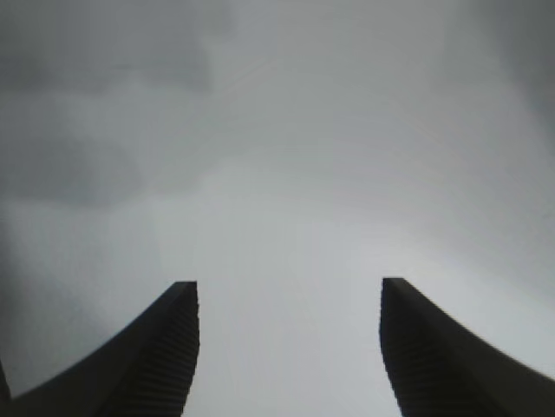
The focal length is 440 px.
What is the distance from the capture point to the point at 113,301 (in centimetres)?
30.3

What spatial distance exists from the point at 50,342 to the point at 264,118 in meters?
0.209

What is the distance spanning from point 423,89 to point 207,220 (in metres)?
0.172

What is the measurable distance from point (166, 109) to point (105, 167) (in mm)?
54

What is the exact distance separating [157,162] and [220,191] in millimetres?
45

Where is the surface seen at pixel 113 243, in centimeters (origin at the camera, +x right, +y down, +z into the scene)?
(-11.1, 3.0, 29.7)

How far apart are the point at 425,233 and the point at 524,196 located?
7.5cm

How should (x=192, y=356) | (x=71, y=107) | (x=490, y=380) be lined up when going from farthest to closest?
(x=71, y=107)
(x=192, y=356)
(x=490, y=380)

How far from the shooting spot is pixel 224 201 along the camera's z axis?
29.7cm

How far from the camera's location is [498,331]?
0.336 meters

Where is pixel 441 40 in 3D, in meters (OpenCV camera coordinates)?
(0.109, -0.107, 0.302)

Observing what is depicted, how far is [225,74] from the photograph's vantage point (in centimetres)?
28.7

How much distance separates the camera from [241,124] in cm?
29.0

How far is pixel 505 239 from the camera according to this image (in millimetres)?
324

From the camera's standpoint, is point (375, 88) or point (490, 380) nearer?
point (490, 380)

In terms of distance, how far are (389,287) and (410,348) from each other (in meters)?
0.017

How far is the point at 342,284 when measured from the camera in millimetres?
317

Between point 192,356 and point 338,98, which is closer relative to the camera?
point 192,356

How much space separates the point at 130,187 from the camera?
0.954ft

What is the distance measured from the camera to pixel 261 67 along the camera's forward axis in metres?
0.292

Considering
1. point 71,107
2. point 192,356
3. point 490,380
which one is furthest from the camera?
point 71,107

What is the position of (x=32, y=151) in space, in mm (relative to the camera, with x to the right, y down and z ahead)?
(-157, -30, 285)

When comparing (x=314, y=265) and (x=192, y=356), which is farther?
(x=314, y=265)
